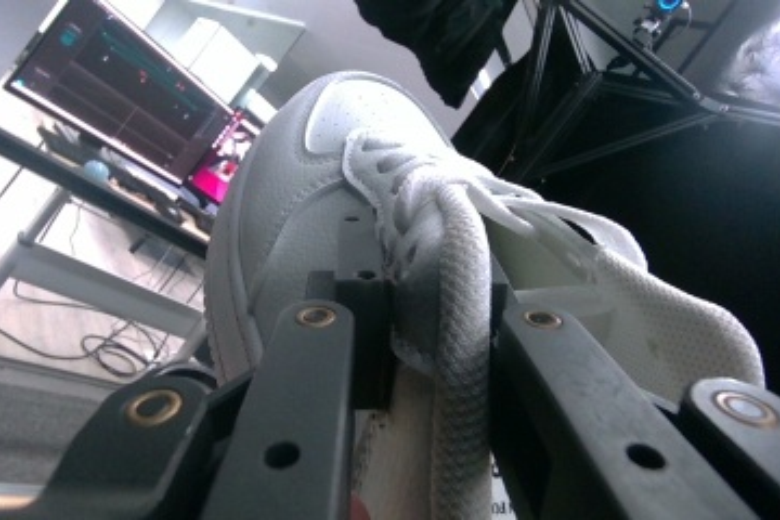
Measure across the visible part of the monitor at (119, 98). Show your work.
Real size ≈ 34.6 cm
Opposite edges: (93, 136), (156, 46)
Size in pixels = √((156 − 93)² + (136 − 46)²) = 110 px
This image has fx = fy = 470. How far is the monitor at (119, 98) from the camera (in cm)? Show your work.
Distance = focal length × real size / size in pixels = 470 × 34.6 / 110 = 147.8 cm
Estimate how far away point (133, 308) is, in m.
1.839
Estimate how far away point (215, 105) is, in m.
1.687
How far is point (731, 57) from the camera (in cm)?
268.9
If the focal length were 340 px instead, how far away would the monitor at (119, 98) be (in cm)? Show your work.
Distance = focal length × real size / size in pixels = 340 × 34.6 / 110 = 106.9 cm
